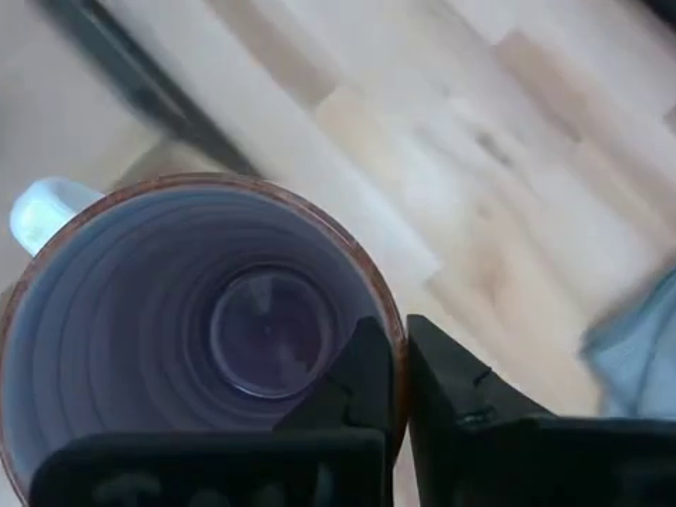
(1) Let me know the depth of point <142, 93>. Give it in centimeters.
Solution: I'd estimate 35.4 centimeters.
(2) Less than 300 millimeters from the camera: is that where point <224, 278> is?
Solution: yes
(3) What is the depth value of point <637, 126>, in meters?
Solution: I'd estimate 0.314 meters.
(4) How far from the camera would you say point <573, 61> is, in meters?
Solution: 0.322 meters, roughly.
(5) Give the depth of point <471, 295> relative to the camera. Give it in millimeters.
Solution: Roughly 319 millimeters.
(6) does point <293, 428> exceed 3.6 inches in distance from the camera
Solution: no
